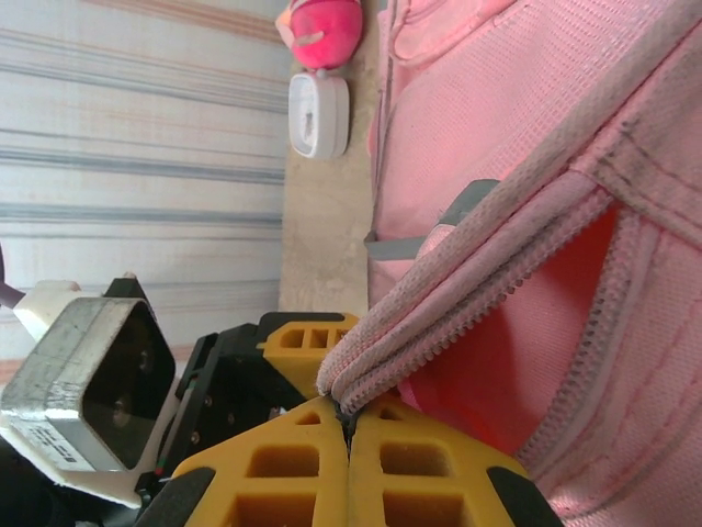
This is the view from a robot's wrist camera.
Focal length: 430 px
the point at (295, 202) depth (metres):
0.635
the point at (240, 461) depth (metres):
0.065
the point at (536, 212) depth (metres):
0.073
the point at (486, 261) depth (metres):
0.075
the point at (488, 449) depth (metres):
0.069
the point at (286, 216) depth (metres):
0.670
